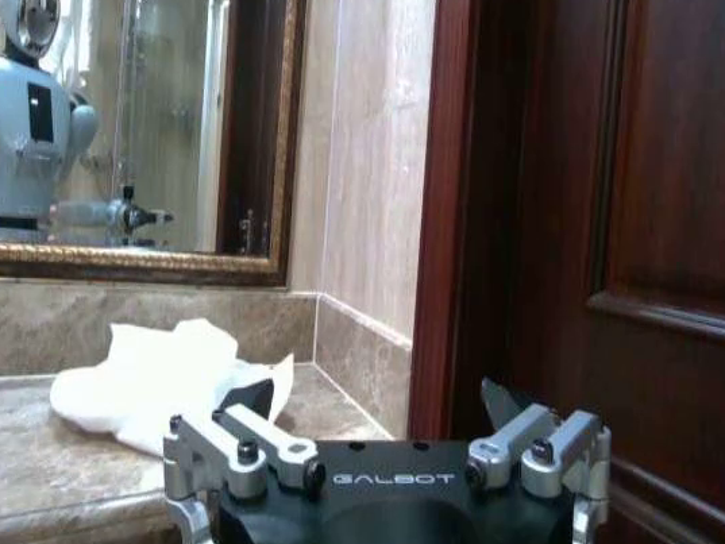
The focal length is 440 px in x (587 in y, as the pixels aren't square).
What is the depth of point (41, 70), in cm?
129.5
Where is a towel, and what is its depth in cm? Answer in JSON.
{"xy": [155, 375], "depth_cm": 67.5}
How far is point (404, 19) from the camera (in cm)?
76.7
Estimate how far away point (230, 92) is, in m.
1.80
